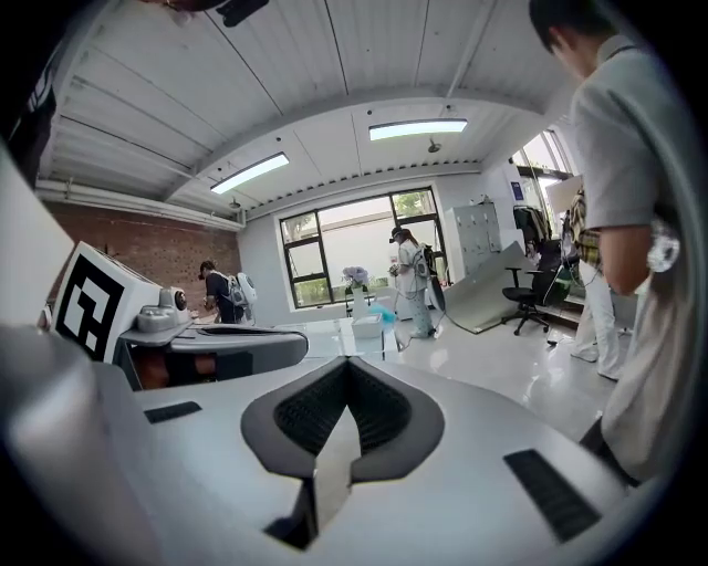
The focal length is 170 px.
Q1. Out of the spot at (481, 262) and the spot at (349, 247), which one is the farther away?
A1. the spot at (349, 247)

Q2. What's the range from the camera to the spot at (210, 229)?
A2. about 2.9 m

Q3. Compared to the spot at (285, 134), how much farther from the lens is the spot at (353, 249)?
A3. about 2.0 m

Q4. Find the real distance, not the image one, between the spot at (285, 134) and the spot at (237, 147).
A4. about 0.6 m

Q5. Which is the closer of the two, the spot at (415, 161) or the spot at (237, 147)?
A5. the spot at (237, 147)

